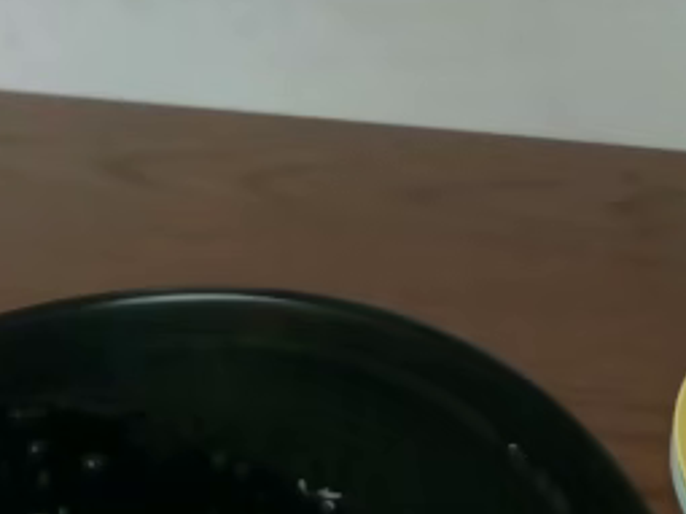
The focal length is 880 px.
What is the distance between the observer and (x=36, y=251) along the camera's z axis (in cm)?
49.6

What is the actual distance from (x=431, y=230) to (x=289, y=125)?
179 mm

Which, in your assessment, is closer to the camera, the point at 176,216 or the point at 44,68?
the point at 176,216

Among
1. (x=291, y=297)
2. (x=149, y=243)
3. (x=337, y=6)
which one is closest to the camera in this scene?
(x=291, y=297)

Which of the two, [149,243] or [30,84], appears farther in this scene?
[30,84]

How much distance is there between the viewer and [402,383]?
1.216ft

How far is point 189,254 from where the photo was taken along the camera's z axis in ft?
1.594

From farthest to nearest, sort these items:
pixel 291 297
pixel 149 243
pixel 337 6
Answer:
pixel 337 6 → pixel 149 243 → pixel 291 297

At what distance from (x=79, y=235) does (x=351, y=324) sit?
0.192 meters

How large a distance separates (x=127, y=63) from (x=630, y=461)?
0.479m

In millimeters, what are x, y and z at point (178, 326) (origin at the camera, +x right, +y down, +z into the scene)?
(-70, 31, 400)

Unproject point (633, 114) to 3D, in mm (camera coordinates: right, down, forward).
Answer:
(199, -98, 574)

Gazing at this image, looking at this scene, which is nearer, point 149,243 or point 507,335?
point 507,335

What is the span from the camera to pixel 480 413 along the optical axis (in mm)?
349

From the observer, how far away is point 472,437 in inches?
13.46

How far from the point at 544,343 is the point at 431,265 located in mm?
87

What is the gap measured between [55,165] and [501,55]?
29.7 cm

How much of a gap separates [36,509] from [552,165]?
14.58 inches

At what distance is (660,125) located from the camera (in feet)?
1.879

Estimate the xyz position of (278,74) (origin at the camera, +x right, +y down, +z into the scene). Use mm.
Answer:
(-43, -130, 632)

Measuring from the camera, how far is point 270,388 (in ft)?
1.235

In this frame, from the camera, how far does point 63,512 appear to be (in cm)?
32.6

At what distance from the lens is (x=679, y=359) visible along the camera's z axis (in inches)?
15.09
